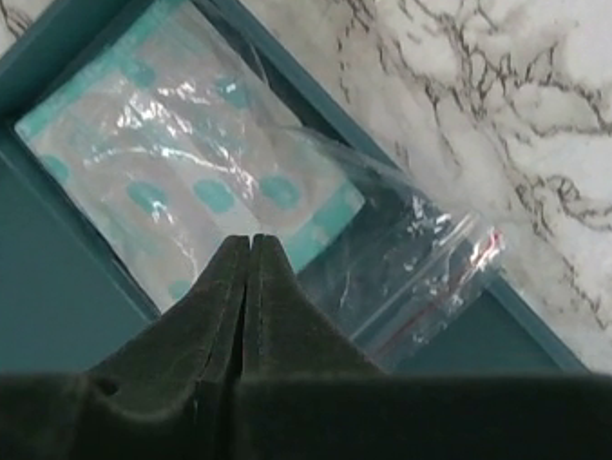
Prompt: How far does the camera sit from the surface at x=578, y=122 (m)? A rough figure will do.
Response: 0.20

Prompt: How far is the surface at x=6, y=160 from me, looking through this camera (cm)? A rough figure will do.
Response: 21

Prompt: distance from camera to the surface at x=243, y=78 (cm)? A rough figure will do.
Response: 20

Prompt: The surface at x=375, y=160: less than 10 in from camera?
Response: yes

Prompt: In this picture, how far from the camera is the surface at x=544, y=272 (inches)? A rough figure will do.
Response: 8

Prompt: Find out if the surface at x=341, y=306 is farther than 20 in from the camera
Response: no

